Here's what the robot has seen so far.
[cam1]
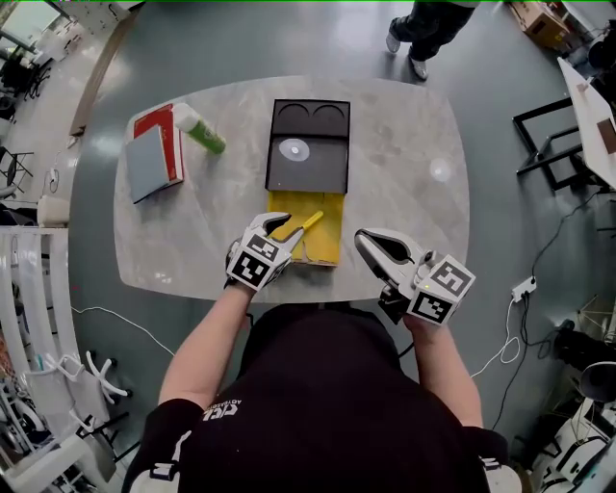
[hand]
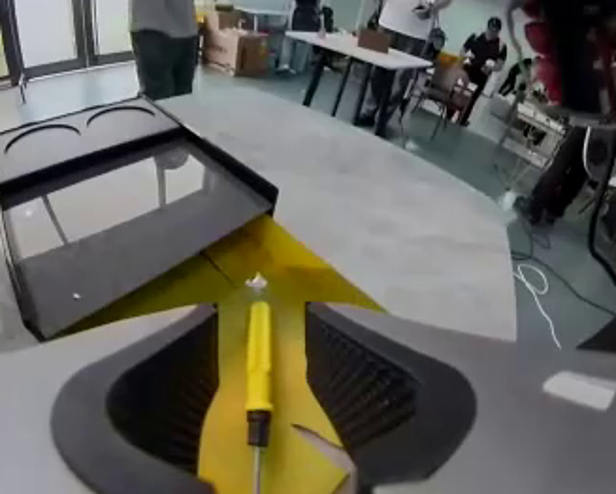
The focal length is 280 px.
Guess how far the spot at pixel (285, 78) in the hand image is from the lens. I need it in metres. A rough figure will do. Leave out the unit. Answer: 3.0
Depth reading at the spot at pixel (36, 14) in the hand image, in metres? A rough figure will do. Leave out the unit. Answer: 1.3
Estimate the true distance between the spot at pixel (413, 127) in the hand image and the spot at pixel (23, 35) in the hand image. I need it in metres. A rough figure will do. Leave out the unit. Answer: 4.1
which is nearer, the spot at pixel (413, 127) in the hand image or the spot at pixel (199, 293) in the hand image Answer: spot at pixel (199, 293) in the hand image
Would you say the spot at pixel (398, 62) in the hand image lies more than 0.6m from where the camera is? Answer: Yes.
